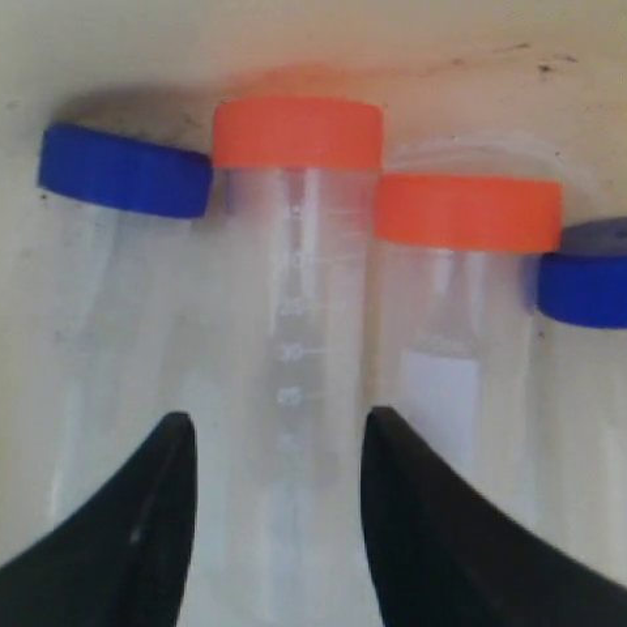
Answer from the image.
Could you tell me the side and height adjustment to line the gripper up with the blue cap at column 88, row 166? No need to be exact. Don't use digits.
left thirty-four millimetres / up fifty-two millimetres

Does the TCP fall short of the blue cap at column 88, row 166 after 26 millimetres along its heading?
no

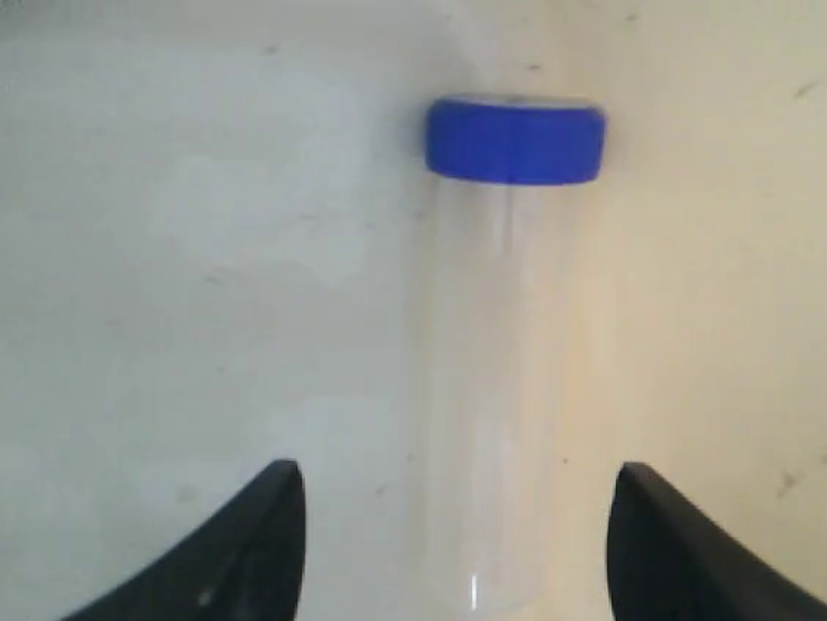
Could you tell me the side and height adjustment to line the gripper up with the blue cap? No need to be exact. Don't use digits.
right four millimetres / up fifty-eight millimetres

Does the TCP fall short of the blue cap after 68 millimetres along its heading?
no

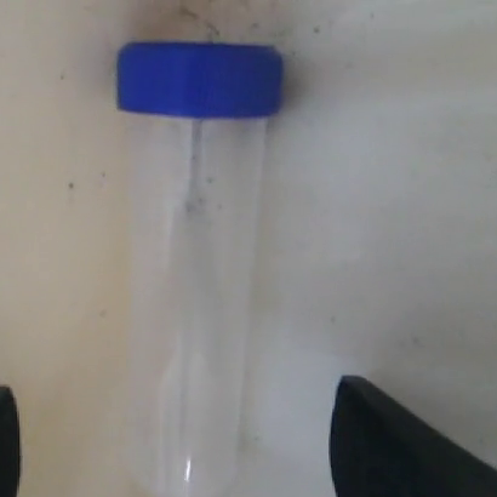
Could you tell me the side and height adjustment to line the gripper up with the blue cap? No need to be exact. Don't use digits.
right two millimetres / up sixty-six millimetres

